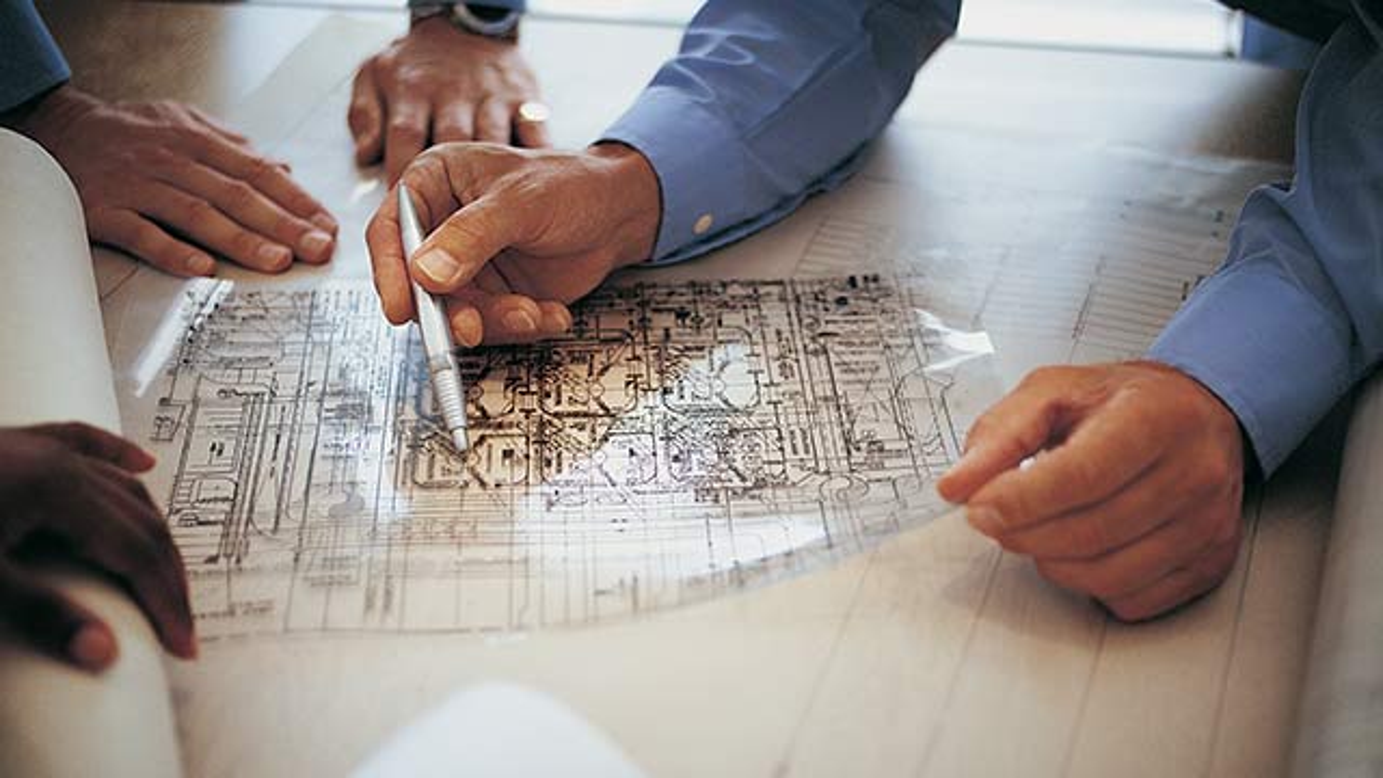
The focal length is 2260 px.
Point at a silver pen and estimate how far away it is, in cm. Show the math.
Position in the image: (435, 333)
Edges: (400, 184), (463, 450)
Apparent size = √((463 − 400)² + (450 − 184)²) = 273 px
Actual size ≈ 13.0 cm
Distance = focal length × actual size ÷ apparent size = 2260 × 13.0 ÷ 273 = 107.6 cm
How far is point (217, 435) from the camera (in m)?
1.070
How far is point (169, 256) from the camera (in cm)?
117.2
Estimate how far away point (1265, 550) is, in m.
1.034
